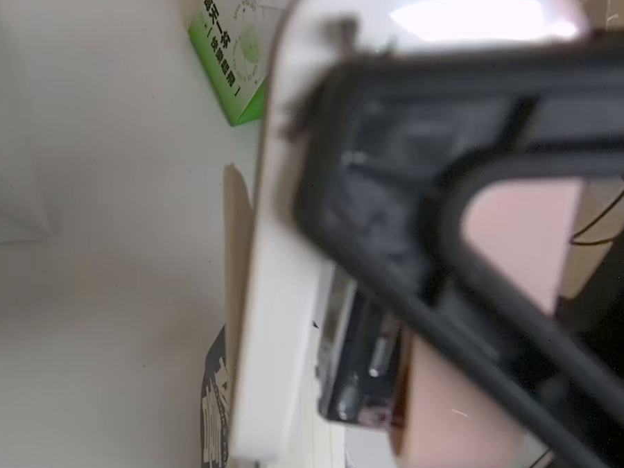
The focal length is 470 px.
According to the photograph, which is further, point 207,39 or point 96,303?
point 207,39

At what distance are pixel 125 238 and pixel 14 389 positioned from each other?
146mm

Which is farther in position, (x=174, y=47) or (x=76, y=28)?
(x=174, y=47)

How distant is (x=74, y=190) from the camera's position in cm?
38.9

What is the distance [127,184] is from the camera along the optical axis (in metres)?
0.419

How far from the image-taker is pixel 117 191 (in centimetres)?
41.0

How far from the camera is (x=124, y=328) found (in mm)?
360

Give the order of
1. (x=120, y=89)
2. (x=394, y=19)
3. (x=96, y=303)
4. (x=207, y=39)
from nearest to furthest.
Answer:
(x=394, y=19), (x=96, y=303), (x=120, y=89), (x=207, y=39)

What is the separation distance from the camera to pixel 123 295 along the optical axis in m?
0.372

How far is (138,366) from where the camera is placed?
0.353 meters

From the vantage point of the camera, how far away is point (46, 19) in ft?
1.481

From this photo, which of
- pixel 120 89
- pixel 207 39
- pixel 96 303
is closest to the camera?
pixel 96 303

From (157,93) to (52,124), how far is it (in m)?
0.114

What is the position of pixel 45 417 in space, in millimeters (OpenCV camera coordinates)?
(-194, 124, 303)

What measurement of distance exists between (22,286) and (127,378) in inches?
4.15

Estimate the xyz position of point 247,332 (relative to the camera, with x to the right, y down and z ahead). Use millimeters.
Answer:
(-10, 14, 66)

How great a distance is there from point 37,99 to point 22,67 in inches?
1.36

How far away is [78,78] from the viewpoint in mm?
441

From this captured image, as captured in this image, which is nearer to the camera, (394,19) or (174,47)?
(394,19)

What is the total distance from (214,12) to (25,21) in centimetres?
18.3

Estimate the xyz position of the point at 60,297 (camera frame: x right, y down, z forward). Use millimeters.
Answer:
(-201, 48, 345)

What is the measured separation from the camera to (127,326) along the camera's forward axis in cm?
36.2

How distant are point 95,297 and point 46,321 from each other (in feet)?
0.135
